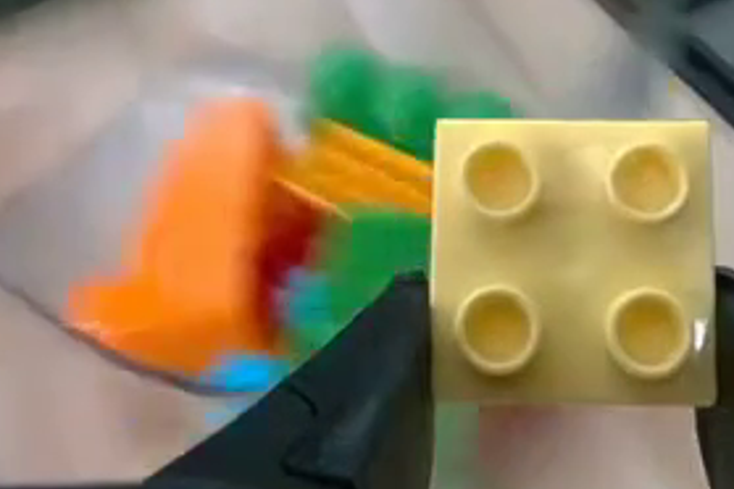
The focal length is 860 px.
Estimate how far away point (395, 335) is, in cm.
8.6
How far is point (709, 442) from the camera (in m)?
0.094
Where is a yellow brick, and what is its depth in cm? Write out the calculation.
Location: (569, 198)
Edges: (432, 262), (711, 262)
Span in the image = 711 - 432 = 279 px
Physical span ~ 3.0 cm
Depth = focal length * physical span / span in the image = 860 * 3.0 / 279 = 9.2 cm
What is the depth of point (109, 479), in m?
0.251
